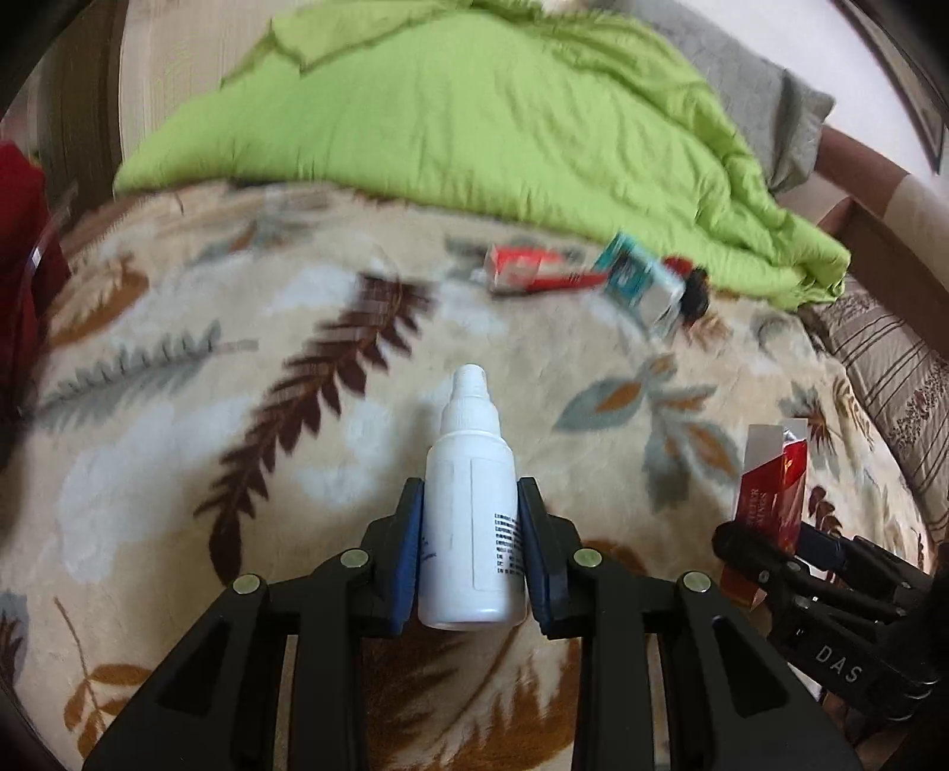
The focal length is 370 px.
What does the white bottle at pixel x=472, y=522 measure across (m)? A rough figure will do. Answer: roughly 0.03 meters
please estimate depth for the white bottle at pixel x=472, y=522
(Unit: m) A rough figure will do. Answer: 0.09 meters from the camera.
